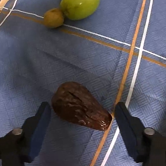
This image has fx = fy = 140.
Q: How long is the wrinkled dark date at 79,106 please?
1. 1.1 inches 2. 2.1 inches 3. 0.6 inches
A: 2
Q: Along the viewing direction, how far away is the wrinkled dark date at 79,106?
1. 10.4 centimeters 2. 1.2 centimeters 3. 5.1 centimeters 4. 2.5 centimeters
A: 1
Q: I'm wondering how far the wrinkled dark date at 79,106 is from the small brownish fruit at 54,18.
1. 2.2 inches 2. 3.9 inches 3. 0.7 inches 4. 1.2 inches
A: 2
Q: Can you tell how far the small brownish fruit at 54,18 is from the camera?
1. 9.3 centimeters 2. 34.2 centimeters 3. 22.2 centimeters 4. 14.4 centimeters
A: 4
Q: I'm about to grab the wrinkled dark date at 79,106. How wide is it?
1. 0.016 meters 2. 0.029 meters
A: 2
